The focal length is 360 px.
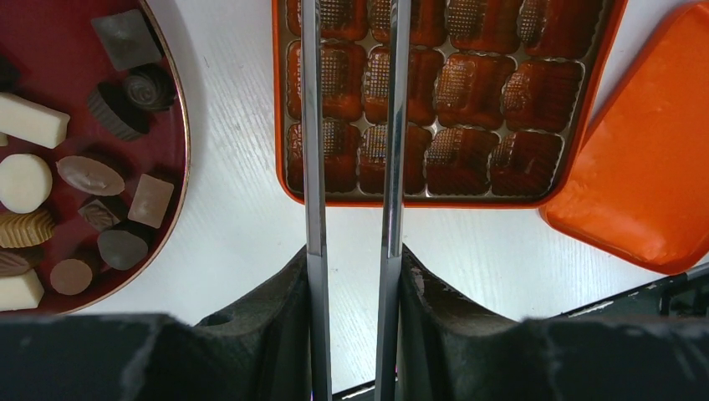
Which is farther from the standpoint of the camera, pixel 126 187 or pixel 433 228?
pixel 433 228

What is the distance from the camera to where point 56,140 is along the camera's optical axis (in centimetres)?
21.7

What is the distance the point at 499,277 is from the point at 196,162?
273 millimetres

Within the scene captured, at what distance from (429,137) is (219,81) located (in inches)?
5.45

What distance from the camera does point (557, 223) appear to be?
310 millimetres

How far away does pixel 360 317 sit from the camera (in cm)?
33.1

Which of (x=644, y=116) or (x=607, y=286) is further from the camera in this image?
(x=607, y=286)

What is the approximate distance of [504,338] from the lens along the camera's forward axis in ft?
0.117

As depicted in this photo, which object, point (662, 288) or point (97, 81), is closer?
point (97, 81)

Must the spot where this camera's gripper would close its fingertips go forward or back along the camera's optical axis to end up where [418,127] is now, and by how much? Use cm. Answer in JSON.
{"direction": "forward", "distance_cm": 6.4}

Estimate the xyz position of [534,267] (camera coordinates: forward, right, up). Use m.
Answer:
(0.333, 0.161, -0.061)

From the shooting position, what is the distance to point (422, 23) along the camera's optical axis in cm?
19.9

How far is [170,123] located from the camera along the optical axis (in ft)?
0.755

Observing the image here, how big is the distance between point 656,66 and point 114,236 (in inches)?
15.79

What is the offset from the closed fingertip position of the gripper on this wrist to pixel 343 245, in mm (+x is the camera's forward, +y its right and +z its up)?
(146, -12, -17)

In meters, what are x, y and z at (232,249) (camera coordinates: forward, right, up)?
(0.284, -0.100, -0.037)

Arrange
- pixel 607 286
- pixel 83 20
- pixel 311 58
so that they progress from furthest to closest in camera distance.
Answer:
pixel 607 286, pixel 83 20, pixel 311 58

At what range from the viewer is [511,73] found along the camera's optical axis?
21.5cm

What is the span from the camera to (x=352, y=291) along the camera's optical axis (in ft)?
1.038

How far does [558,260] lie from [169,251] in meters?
0.335

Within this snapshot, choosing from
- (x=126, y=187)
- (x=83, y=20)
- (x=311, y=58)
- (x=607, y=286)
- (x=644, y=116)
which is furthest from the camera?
(x=607, y=286)

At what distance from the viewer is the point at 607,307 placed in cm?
36.6

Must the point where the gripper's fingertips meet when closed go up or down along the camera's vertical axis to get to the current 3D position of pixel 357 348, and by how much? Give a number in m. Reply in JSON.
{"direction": "down", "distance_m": 0.123}

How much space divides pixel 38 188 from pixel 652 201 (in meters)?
0.467

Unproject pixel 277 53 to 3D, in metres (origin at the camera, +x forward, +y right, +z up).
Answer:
(0.178, -0.041, 0.074)

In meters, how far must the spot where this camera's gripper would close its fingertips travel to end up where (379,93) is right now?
0.098

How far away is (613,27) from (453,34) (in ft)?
0.283
